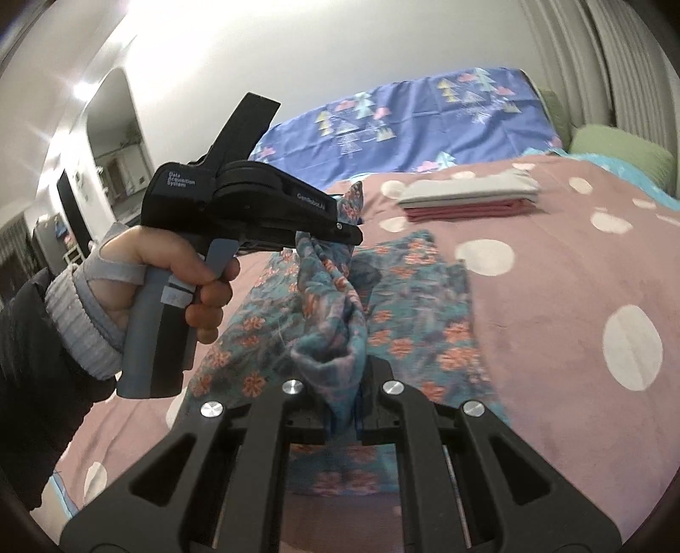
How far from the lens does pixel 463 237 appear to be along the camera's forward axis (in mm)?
303

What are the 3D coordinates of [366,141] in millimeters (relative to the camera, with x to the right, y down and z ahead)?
(107, -551, 1023)

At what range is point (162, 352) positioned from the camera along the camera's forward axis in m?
0.113

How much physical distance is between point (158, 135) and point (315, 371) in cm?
222.2

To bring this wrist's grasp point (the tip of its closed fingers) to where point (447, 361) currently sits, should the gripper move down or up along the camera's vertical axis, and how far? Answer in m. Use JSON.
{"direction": "down", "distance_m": 0.028}

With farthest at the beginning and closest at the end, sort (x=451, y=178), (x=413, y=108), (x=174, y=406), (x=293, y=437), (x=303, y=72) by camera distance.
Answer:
(x=303, y=72), (x=413, y=108), (x=451, y=178), (x=174, y=406), (x=293, y=437)

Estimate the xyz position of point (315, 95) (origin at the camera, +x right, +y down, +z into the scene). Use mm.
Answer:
(-129, -905, 1129)

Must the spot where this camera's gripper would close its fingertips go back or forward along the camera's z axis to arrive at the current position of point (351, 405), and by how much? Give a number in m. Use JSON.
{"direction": "back", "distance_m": 0.047}

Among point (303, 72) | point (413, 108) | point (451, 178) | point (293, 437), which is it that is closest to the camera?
point (293, 437)

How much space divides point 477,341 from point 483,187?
10.39 inches

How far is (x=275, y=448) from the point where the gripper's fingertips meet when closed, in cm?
7.9

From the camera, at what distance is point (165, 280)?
12.0 centimetres

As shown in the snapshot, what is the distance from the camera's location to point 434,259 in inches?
10.90

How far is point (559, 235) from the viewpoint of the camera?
23.2 cm

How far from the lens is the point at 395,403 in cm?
7.3

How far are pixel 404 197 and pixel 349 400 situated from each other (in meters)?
0.361

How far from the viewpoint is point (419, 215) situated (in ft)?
1.250

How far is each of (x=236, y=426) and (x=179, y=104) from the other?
6.729ft

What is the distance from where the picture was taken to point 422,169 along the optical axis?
3.109 feet

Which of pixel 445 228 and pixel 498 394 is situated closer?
pixel 498 394

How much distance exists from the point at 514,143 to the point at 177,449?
1189mm

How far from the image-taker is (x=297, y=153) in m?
1.131

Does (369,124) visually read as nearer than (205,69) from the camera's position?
Yes

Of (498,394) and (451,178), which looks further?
(451,178)

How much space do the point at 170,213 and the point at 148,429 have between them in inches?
9.89

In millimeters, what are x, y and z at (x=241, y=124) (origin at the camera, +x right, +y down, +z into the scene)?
(-63, -93, 139)

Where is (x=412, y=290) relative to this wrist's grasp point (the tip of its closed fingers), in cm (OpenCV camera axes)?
(6.9, -1.8, 12.1)
